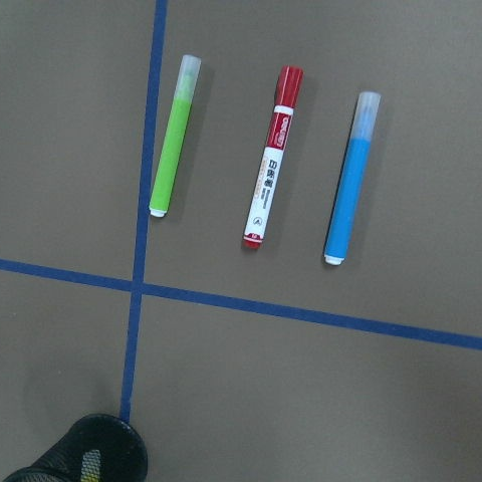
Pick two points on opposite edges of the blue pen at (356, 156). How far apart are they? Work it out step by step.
Physical size ≈ 12.1 cm
Opposite edges: (333, 264), (370, 92)
Size in the image = √((370 − 333)² + (264 − 92)²) = 176 px
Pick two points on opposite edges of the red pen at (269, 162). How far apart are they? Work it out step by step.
Physical size ≈ 12.8 cm
Opposite edges: (249, 246), (293, 66)
Size in the image = √((293 − 249)² + (246 − 66)²) = 185 px
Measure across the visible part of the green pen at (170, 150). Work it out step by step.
Physical size ≈ 12.1 cm
Opposite edges: (156, 216), (192, 56)
Size in the image = √((192 − 156)² + (216 − 56)²) = 164 px
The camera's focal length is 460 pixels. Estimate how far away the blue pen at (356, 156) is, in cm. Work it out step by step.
Depth = focal length × physical size ÷ size in the image = 460 × 12.1 ÷ 176 = 31.6 cm
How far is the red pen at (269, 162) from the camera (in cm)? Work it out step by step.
Depth = focal length × physical size ÷ size in the image = 460 × 12.8 ÷ 185 = 31.8 cm
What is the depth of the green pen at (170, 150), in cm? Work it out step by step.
Depth = focal length × physical size ÷ size in the image = 460 × 12.1 ÷ 164 = 33.9 cm
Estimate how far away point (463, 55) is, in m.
0.303
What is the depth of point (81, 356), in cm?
39.8
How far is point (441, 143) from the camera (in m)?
0.314
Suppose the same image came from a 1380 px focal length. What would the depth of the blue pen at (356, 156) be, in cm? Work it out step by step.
Depth = focal length × physical size ÷ size in the image = 1380 × 12.1 ÷ 176 = 94.9 cm
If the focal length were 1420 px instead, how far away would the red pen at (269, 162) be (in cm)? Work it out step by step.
Depth = focal length × physical size ÷ size in the image = 1420 × 12.8 ÷ 185 = 98.2 cm
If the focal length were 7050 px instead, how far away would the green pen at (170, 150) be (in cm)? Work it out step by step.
Depth = focal length × physical size ÷ size in the image = 7050 × 12.1 ÷ 164 = 520.2 cm
